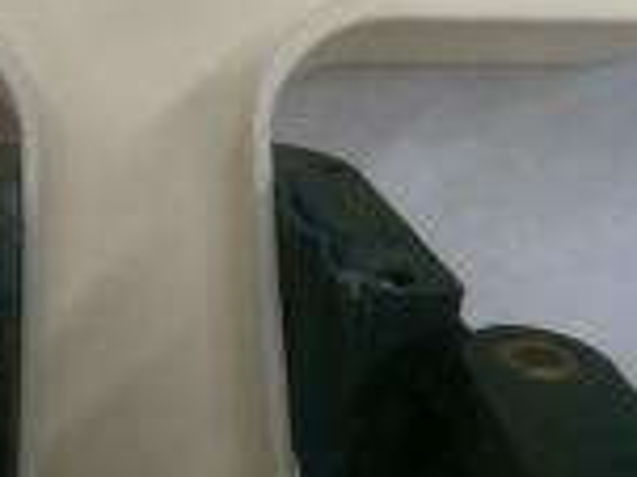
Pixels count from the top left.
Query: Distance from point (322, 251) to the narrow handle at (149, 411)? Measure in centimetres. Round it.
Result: About 3 centimetres
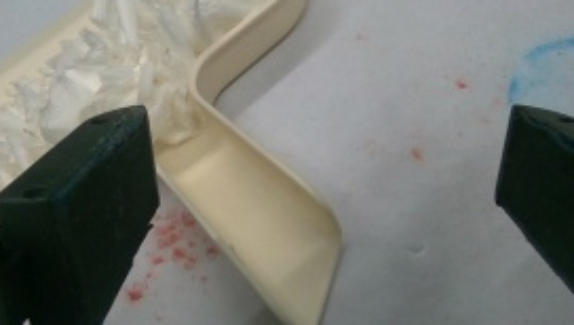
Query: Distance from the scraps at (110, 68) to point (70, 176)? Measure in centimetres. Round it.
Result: About 10 centimetres
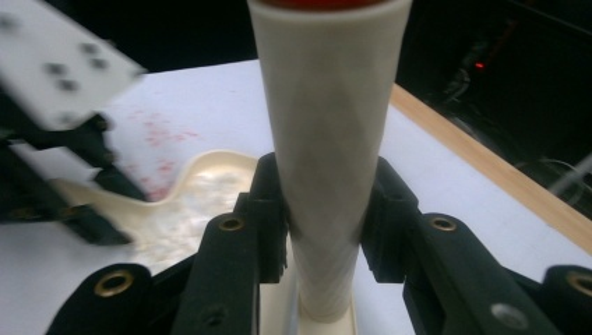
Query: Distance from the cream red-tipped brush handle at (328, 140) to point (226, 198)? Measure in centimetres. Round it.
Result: About 20 centimetres
